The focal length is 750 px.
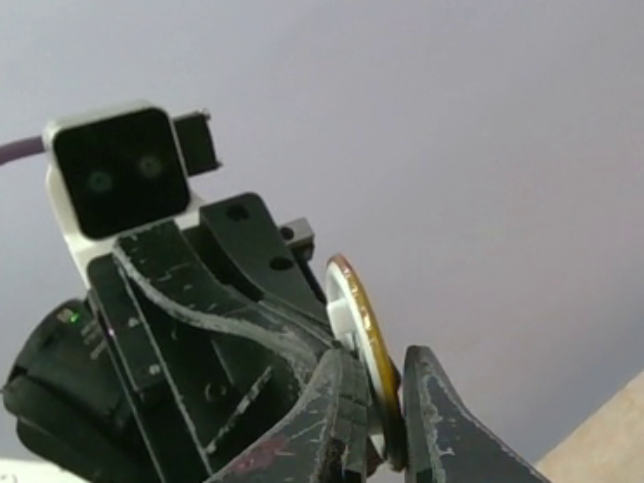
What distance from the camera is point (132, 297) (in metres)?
0.241

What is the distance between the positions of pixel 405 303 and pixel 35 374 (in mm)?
460

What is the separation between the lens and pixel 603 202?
2.348ft

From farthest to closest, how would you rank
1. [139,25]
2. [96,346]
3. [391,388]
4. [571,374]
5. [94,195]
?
1. [571,374]
2. [139,25]
3. [96,346]
4. [94,195]
5. [391,388]

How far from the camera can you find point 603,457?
0.619 metres

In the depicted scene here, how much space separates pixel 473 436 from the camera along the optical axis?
9.4 cm

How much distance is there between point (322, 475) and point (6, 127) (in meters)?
0.688

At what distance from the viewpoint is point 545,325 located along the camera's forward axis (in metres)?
0.733

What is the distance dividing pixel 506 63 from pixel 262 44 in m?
0.225

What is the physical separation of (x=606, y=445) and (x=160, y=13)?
1.798ft

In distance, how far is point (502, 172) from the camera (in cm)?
71.1

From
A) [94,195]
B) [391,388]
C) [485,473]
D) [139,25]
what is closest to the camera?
[485,473]

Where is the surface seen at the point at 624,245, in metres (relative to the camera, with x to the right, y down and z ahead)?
(0.303, 0.004, 0.722)

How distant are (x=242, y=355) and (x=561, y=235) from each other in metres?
0.571

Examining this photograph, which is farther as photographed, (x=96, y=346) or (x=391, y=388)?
(x=96, y=346)

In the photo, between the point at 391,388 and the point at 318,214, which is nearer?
the point at 391,388

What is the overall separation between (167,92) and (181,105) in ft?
0.052

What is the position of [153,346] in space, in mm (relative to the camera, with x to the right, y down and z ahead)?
(-50, 32, 234)

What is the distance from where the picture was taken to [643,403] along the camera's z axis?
0.638 meters

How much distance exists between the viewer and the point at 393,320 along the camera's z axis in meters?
0.730

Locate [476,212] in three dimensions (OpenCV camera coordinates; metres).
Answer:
(0.151, -0.027, 0.716)

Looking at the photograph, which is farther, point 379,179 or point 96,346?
point 379,179

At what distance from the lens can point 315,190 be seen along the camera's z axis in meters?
0.711
